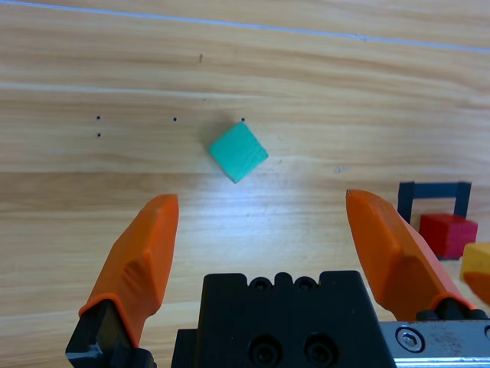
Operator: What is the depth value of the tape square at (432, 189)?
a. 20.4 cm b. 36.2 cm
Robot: b
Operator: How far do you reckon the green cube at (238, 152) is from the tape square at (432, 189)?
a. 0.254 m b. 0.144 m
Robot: a
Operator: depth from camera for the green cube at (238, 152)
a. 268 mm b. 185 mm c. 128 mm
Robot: a
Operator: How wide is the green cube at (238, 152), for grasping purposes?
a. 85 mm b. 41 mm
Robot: b
